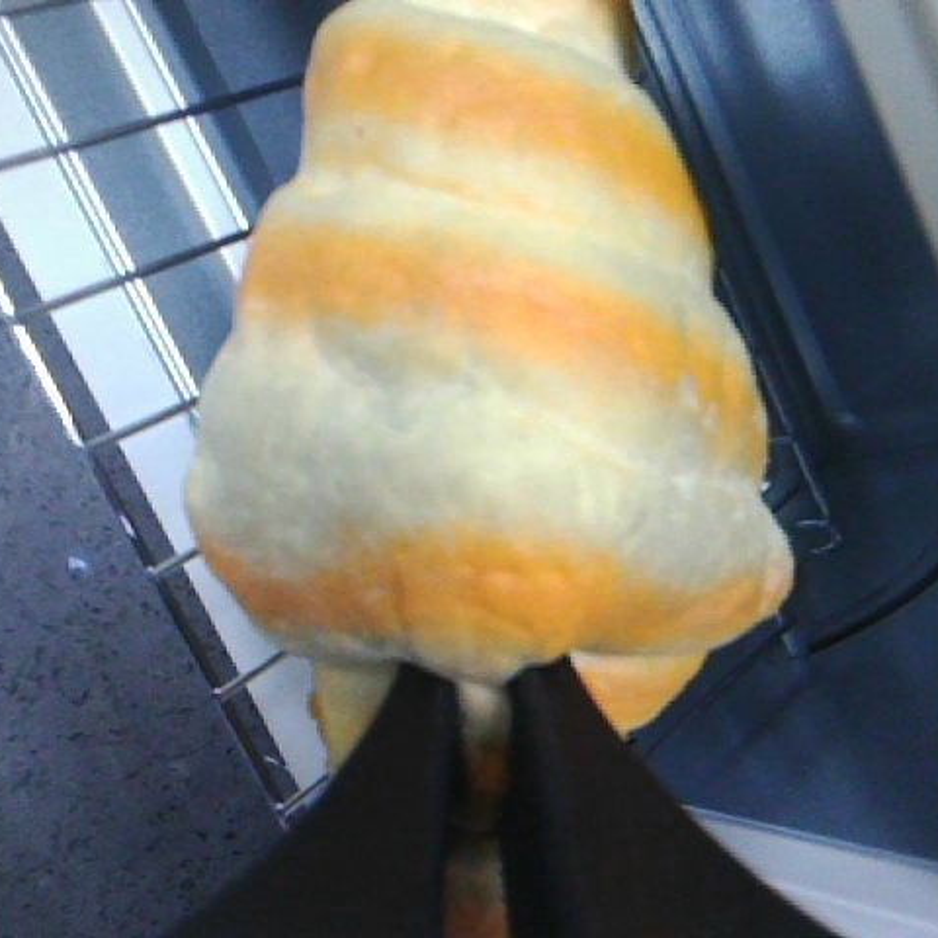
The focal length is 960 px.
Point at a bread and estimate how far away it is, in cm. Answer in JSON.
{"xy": [479, 464], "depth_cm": 10.1}
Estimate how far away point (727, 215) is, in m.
0.319
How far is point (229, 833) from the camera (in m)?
0.235
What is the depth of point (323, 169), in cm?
11.5
